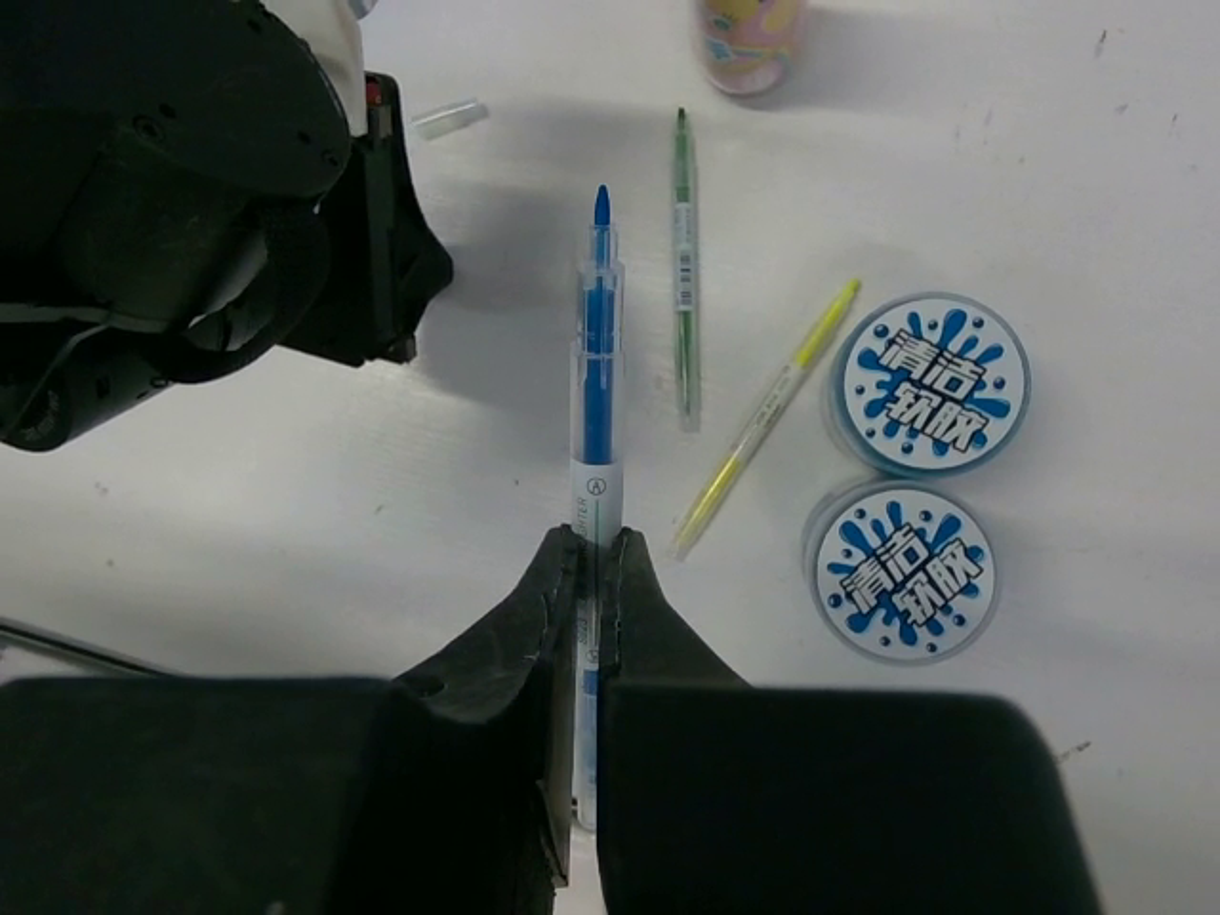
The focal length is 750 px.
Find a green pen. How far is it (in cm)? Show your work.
Position in the image: (683, 143)
Endpoints: (681, 109), (689, 429)
Apparent size = sqrt((689 - 681)^2 + (429 - 109)^2) = 320 px
Actual size ≈ 14.4 cm
Depth = focal length * actual size / apparent size = 750 * 14.4 / 320 = 33.8 cm
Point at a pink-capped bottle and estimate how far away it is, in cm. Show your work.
Position in the image: (752, 39)
Endpoints: (696, 47), (799, 47)
Apparent size = 799 - 696 = 103 px
Actual size ≈ 4.2 cm
Depth = focal length * actual size / apparent size = 750 * 4.2 / 103 = 30.6 cm
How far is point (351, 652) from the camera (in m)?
0.367
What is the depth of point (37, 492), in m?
0.405
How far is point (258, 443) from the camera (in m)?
0.378
